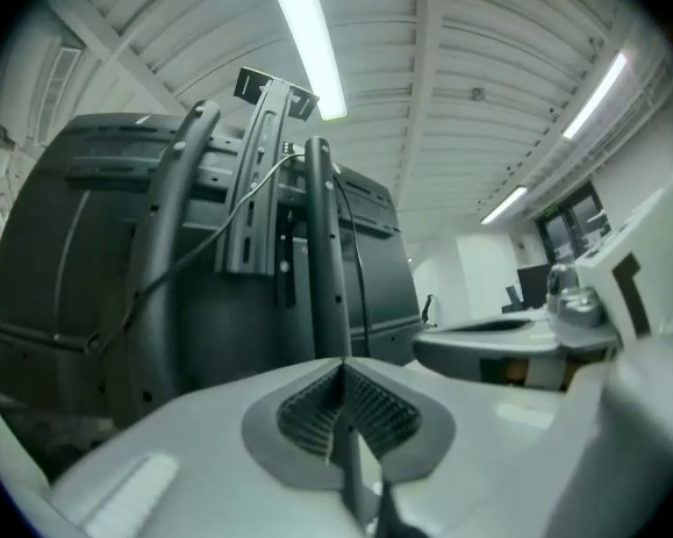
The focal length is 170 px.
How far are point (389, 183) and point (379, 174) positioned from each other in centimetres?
22.8

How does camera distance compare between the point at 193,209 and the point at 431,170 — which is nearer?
the point at 193,209

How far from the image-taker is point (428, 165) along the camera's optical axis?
185.0 cm

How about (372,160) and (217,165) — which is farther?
(372,160)

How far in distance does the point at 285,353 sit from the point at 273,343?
0.082 feet

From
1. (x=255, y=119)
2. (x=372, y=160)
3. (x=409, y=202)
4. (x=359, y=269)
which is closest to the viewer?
(x=255, y=119)

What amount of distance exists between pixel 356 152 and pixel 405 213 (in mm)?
1522

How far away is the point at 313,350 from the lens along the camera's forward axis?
277mm

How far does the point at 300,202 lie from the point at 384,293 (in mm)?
319

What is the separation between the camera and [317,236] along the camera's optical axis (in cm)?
24.1

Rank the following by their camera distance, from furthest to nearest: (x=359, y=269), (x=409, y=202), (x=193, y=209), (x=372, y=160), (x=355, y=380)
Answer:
(x=409, y=202) → (x=372, y=160) → (x=359, y=269) → (x=193, y=209) → (x=355, y=380)

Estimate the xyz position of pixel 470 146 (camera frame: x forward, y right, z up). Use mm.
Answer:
(1499, 1544, 1427)

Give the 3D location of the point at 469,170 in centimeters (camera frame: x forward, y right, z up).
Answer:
(184.8, 177.6, 134.0)

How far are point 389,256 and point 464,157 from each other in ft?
7.366

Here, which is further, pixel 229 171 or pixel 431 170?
pixel 431 170

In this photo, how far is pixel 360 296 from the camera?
41.1 cm

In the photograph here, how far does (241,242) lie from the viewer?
0.696ft

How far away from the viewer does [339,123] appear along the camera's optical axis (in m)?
1.382

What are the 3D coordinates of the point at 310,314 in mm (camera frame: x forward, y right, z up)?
(296, -44, -78)

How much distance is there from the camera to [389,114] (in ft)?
4.183

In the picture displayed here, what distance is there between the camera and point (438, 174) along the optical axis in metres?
1.992

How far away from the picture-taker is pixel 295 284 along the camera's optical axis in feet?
0.978

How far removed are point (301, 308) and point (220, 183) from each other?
233 mm
